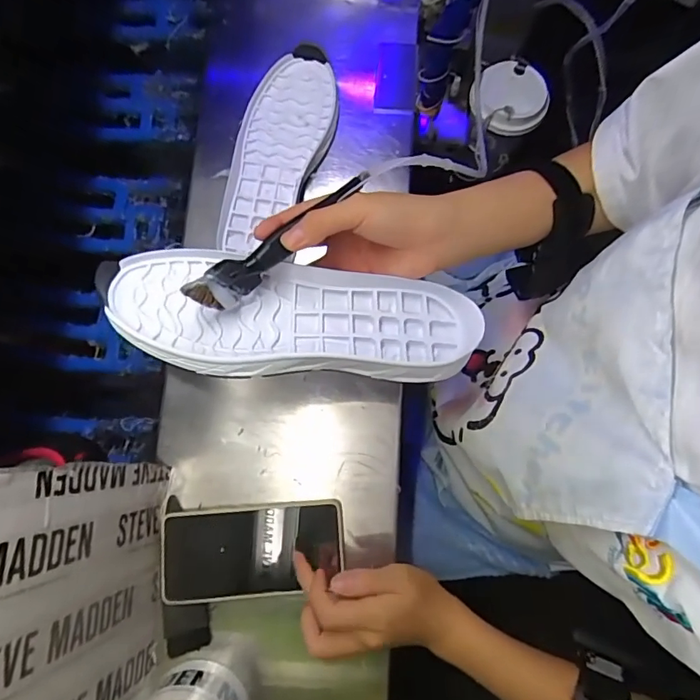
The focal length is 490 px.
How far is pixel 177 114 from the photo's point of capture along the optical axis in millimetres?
596

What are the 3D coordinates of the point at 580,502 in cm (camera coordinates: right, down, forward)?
(13.7, 9.0, 29.0)

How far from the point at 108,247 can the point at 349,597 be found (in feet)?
1.523

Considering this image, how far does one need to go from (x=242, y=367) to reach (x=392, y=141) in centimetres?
33.9

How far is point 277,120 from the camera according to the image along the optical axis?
54.7 cm

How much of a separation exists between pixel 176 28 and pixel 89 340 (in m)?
0.402

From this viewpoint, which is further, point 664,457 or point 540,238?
point 540,238

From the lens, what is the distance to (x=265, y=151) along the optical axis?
1.755 feet

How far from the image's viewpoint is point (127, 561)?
0.413 m

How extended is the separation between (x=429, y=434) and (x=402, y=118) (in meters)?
0.375

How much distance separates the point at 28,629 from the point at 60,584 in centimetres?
3.1

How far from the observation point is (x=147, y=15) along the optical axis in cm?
61.4

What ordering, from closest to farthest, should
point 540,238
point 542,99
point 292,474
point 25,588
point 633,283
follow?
1. point 633,283
2. point 25,588
3. point 540,238
4. point 292,474
5. point 542,99

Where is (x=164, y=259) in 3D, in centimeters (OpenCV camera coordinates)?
(-13.7, -6.7, 36.4)

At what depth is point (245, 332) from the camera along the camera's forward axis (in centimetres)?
35.3

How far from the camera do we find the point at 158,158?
621 mm

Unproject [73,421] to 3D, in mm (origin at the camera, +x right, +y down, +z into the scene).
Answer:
(-304, 79, 539)

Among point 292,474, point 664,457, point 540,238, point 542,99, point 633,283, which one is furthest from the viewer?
point 542,99

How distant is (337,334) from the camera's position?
0.357 metres

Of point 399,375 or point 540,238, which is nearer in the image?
point 399,375

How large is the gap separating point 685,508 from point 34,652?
0.394m

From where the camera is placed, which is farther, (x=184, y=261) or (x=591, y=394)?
(x=184, y=261)

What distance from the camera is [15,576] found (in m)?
0.305
